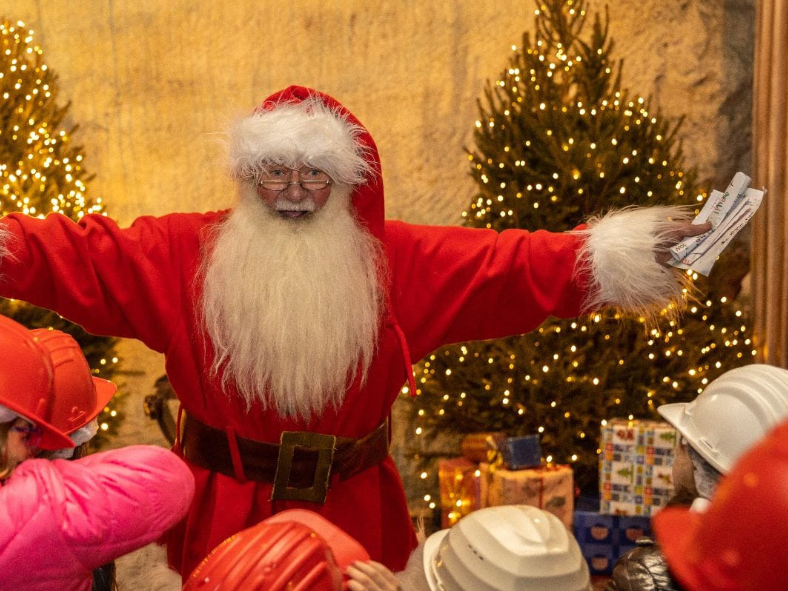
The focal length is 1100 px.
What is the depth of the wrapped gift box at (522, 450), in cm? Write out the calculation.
Opposite edges: (499, 450), (541, 450)
True size ≈ 18.6 cm
Size in pixels = 541 - 499 = 42 px
Distance from the camera = focal length × true size / size in pixels = 1100 × 18.6 / 42 = 487.1 cm
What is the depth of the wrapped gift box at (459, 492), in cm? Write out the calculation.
Opposite edges: (446, 459), (450, 526)
True size ≈ 31.6 cm
Size in pixels = √((450 - 446)² + (526 - 459)²) = 67 px
Distance from the camera = focal length × true size / size in pixels = 1100 × 31.6 / 67 = 518.8 cm
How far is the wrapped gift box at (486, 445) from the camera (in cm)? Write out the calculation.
Opposite edges: (463, 437), (506, 437)
True size ≈ 19.7 cm
Size in pixels = 506 - 463 = 43 px
Distance from the camera = focal length × true size / size in pixels = 1100 × 19.7 / 43 = 504.0 cm
